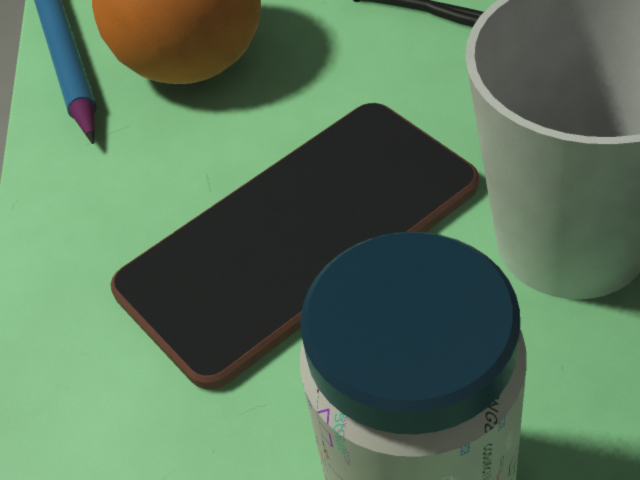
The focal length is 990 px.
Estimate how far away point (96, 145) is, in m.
0.465
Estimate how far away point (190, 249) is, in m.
0.407
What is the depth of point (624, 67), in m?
0.368
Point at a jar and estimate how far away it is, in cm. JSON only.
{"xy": [414, 362], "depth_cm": 24.2}
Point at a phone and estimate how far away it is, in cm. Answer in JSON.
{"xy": [285, 238], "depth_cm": 40.5}
